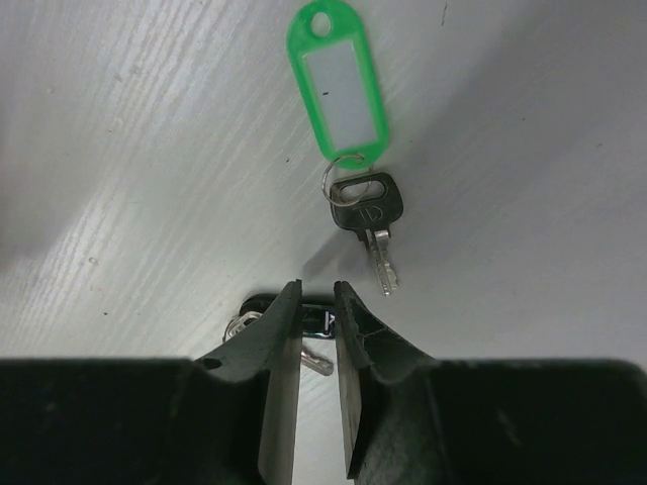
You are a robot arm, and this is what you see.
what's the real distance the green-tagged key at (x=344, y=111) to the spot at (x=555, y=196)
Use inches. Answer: 3.0 inches.
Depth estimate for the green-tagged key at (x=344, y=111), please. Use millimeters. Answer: 119 millimeters.
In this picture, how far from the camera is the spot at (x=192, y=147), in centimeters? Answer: 13.0 centimeters.
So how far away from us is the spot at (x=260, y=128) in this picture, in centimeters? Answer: 12.5 centimeters.
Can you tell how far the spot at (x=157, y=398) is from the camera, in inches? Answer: 1.3 inches.
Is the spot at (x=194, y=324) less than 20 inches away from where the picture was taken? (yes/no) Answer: Yes.
